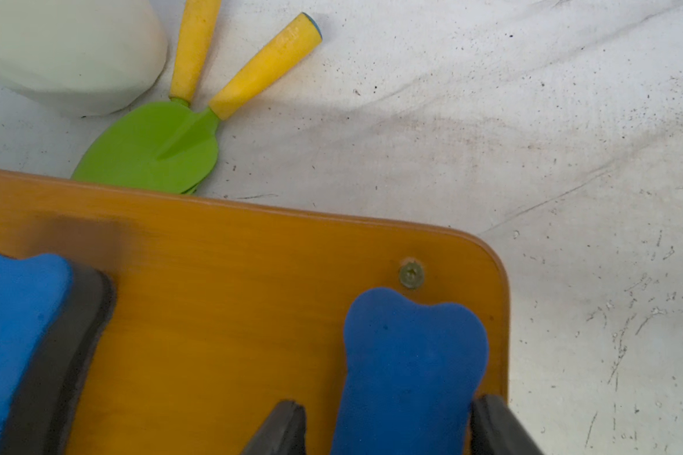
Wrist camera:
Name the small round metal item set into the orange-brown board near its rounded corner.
a screw
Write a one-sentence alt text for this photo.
A gripper reaches for a blue object on an orange-brown board, with green and yellow toy tools on a scuffed white surface nearby.
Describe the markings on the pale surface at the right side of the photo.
dark scuffs, scratches and specks
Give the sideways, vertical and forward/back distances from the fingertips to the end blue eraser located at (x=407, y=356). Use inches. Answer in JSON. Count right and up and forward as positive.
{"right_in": 0.2, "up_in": 0.5, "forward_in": 0.3}
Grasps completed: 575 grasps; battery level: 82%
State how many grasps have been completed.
575 grasps
